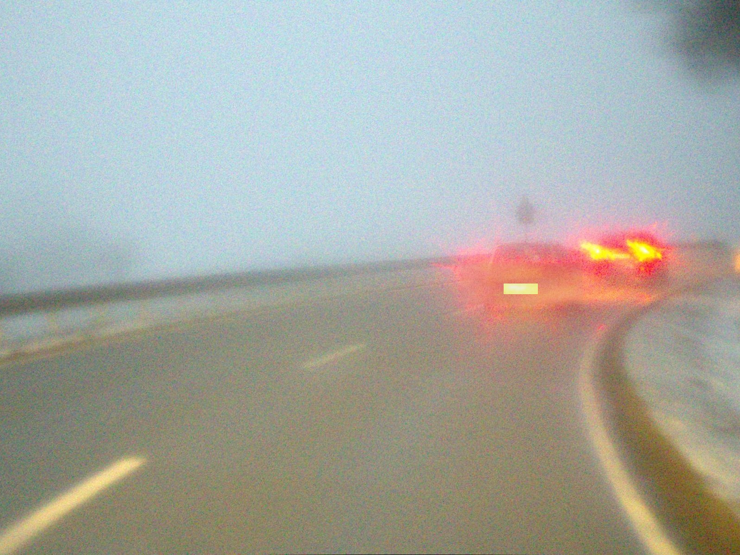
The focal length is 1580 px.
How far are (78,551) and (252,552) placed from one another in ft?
2.79

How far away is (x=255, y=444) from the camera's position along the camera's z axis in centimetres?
1206

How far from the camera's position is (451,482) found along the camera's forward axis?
10296 mm

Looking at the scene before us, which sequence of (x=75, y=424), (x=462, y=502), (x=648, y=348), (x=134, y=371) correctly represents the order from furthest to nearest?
(x=648, y=348)
(x=134, y=371)
(x=75, y=424)
(x=462, y=502)

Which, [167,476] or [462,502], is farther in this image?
[167,476]

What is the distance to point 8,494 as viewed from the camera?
31.1ft

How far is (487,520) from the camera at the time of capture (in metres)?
8.94

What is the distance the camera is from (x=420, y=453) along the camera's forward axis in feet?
37.4

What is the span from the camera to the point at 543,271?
29.8 metres

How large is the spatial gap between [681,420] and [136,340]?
10676mm

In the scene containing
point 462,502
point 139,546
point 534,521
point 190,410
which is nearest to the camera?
point 139,546

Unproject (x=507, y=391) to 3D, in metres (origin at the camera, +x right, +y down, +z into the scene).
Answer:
(1.39, 1.14, 15.97)

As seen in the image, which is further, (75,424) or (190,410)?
(190,410)

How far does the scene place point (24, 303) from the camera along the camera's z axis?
20.4 meters

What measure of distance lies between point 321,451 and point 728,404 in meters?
6.27

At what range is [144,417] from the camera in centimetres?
1352

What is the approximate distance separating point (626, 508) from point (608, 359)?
10861 millimetres

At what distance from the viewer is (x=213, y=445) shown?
11577mm

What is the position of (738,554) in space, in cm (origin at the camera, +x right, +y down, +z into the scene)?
(183, 137, 787)

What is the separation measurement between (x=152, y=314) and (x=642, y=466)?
16.4m

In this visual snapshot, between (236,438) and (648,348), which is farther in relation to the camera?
(648,348)

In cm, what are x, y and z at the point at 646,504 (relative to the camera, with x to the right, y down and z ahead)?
(166, 135, 948)

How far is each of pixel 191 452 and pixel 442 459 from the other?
1.81 metres
